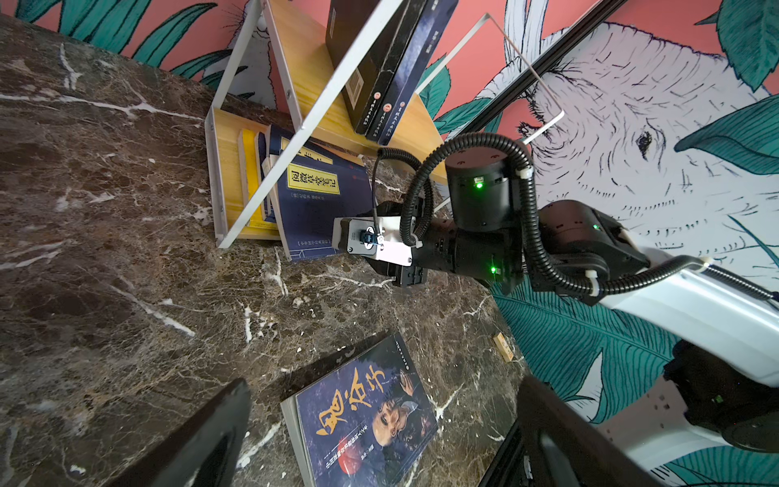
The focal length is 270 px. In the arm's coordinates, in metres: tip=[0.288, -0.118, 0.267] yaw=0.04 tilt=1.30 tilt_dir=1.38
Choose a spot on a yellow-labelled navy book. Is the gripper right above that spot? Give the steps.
Yellow-labelled navy book: at (321, 198)
Spot straight below the gripper: (194, 465)
Gap right in the image ~ 0.028 m
Gap up in the image ~ 0.269 m
Image right, in the arm's axes = (cos(yaw), sin(yaw)) = (cos(0.04), sin(0.04)) = (0.999, 0.040)
Image up, in the arm's axes = (-sin(yaw), cos(yaw)) = (-0.040, 0.999)
Move = gap right * image right + gap up * image up = 0.028 * (0.999, 0.040) + 0.269 * (-0.040, 0.999) = (0.017, 0.270) m
Target = tip + move = (0.288, -0.118) + (0.017, 0.270) = (0.305, 0.152) m
Distance to move = sqrt(0.017**2 + 0.270**2) = 0.271 m
Lined up (within 0.02 m)? 0.271 >= 0.02, so no
